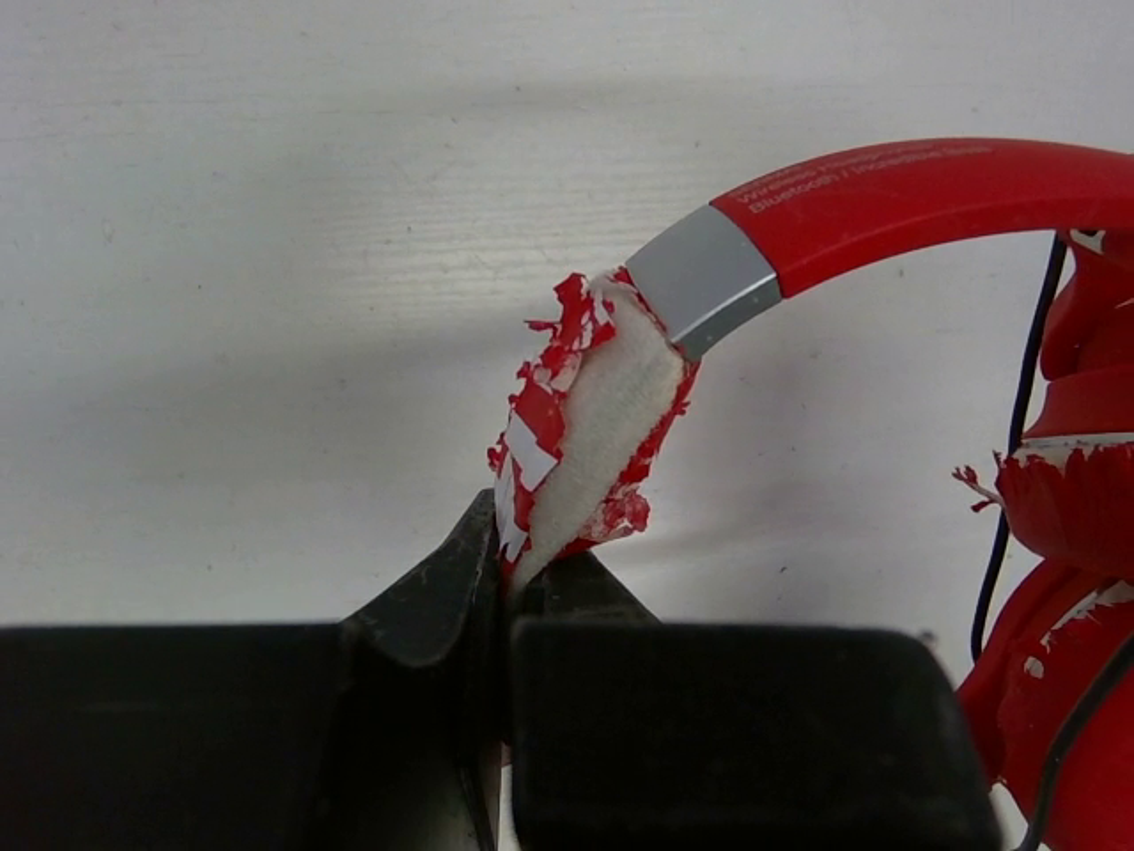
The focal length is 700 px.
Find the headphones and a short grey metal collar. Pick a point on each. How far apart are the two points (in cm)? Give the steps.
Headphones: pixel (1046, 695), depth ~ 13.9 cm
Short grey metal collar: pixel (702, 275), depth ~ 8.5 cm
Offset across the image ~ 10.9 cm
Depth offset = 13.9 - 8.5 = 5.4 cm
Total distance = sqrt(offset across the image**2 + depth offset**2) = sqrt(10.9**2 + 5.4**2) = 12.2 cm
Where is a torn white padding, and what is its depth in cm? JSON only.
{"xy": [624, 389], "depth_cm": 8.6}
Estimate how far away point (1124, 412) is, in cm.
10.7
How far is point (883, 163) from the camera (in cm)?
8.7
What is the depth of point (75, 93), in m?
0.221
